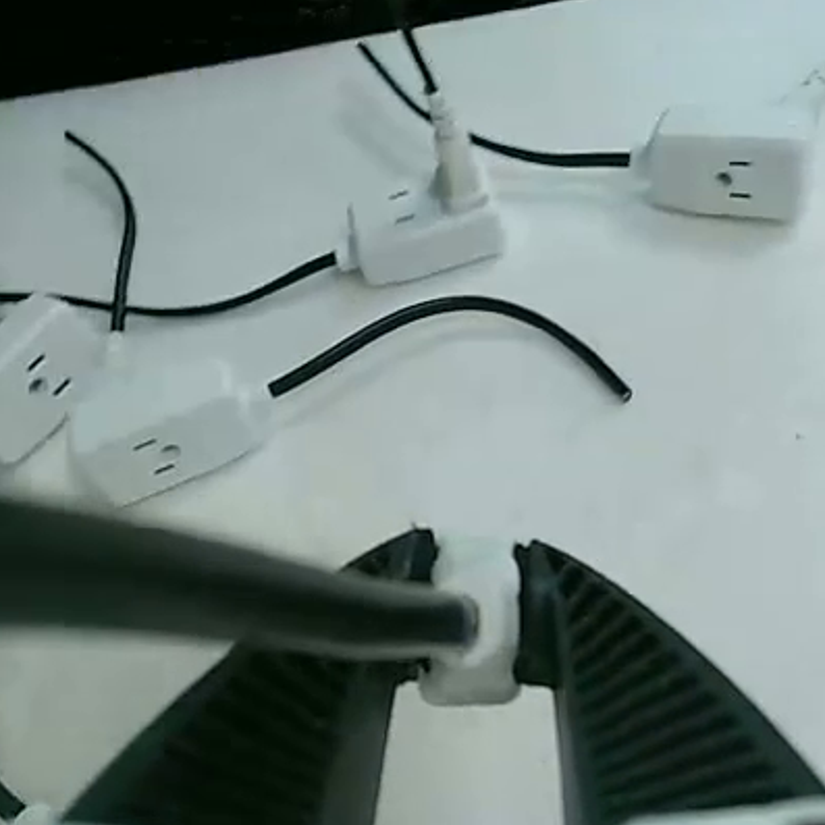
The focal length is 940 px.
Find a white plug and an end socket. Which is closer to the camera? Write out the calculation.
White plug: at (472, 661), depth: about 11.8 cm
End socket: at (726, 163), depth: about 26.9 cm
Comparison: 11.8 < 26.9
Answer: white plug
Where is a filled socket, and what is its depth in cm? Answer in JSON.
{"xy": [424, 235], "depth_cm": 28.4}
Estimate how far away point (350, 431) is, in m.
0.276
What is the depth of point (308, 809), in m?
0.083
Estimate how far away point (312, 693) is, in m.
0.098
